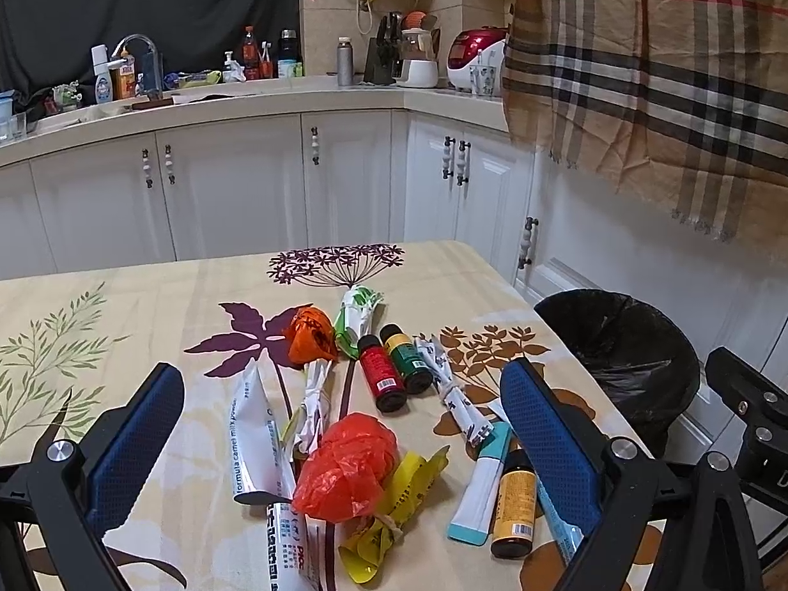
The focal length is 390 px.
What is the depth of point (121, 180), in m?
1.022
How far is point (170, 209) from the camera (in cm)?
111.3
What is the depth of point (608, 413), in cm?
23.7
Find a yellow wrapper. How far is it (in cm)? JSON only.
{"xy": [392, 512], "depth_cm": 18.0}
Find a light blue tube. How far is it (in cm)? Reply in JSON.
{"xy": [478, 486], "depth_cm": 19.8}
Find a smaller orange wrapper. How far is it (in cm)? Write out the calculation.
Location: (310, 337)
Edges: (304, 307), (313, 361)
Size in the image = √((313 − 304)² + (361 − 307)²) = 55 px
True size ≈ 4.5 cm
Depth = focal length × true size ÷ size in the image = 390 × 4.5 ÷ 55 = 31.9 cm
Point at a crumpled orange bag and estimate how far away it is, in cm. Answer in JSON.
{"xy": [345, 467], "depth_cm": 16.0}
